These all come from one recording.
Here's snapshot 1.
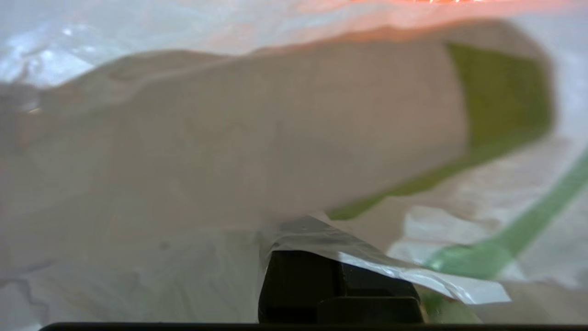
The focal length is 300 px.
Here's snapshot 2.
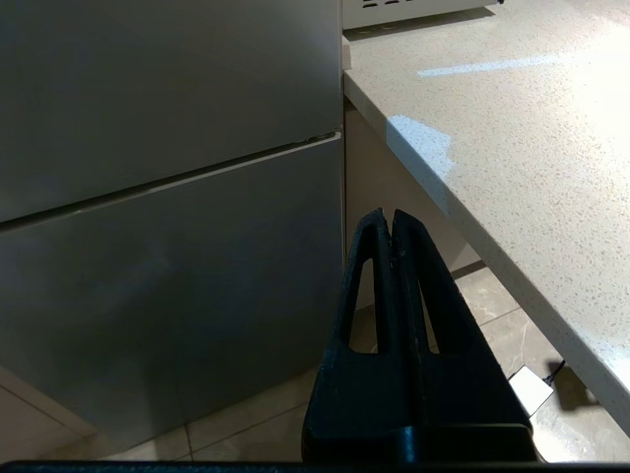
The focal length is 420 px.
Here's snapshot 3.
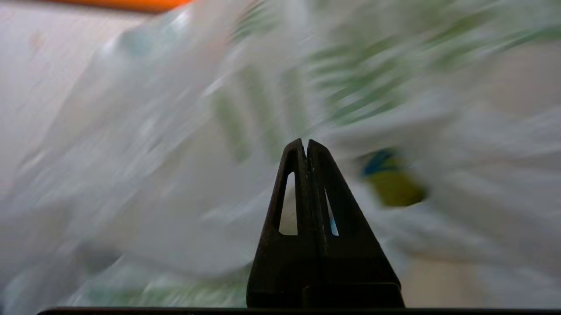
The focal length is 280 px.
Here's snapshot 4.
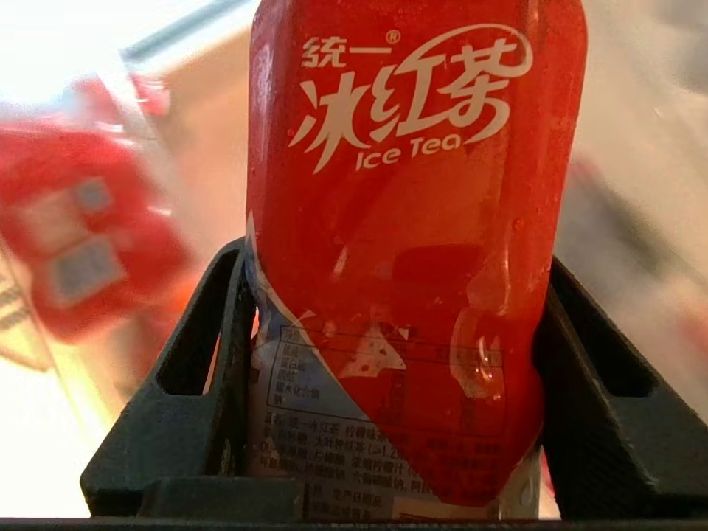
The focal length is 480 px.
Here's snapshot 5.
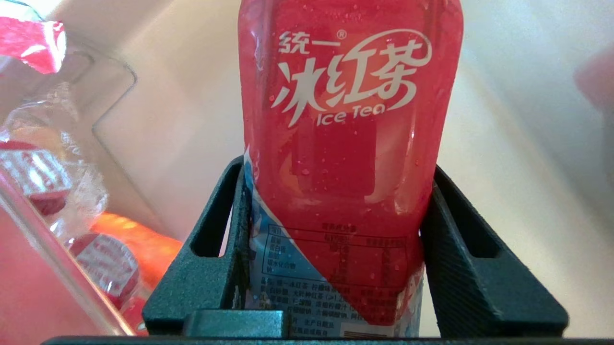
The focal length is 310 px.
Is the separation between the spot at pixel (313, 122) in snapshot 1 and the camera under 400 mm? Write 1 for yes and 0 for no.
1

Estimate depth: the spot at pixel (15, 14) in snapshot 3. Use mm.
331

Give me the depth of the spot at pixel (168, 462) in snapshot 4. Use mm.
62

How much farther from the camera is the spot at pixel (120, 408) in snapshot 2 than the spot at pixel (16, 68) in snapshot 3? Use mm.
606

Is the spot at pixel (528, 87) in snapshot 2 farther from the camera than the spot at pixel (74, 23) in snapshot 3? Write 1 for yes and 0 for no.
1

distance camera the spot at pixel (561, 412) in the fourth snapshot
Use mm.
80

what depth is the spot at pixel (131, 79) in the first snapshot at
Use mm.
167

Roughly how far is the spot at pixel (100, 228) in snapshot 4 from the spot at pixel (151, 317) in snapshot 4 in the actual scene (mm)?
50

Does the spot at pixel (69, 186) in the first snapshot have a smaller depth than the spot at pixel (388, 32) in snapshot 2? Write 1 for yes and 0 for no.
1

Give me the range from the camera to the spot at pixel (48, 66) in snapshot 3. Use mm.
328

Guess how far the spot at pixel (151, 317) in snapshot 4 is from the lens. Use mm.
234

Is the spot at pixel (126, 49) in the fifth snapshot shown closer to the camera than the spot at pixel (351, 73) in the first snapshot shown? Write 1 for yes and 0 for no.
0

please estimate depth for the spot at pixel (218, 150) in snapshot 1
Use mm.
161

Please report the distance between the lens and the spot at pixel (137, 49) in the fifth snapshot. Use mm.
199

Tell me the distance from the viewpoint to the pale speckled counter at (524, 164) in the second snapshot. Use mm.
504

